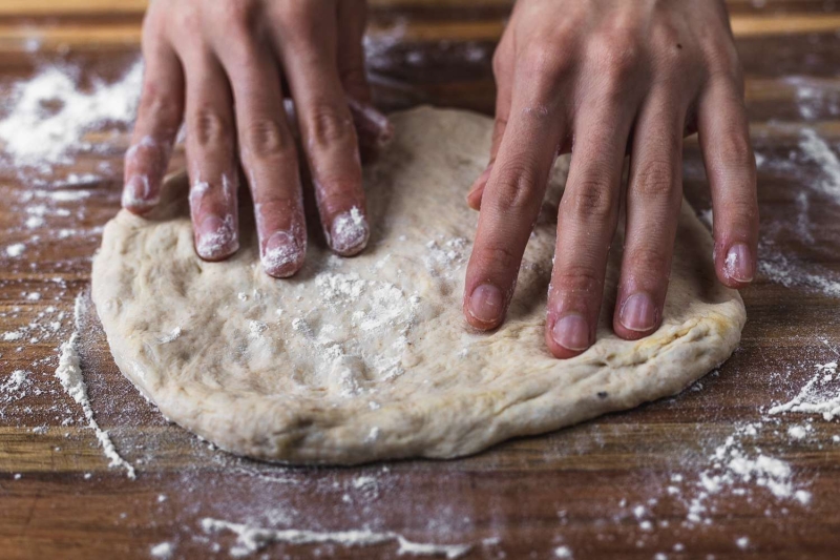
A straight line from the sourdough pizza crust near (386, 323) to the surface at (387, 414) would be 4.9 cm long.
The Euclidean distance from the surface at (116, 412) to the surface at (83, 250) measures 10.7 cm.
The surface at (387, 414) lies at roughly 38.5 cm from the camera.
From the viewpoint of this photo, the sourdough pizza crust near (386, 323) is 42.4 cm away.
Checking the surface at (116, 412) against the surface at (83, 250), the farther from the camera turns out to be the surface at (83, 250).
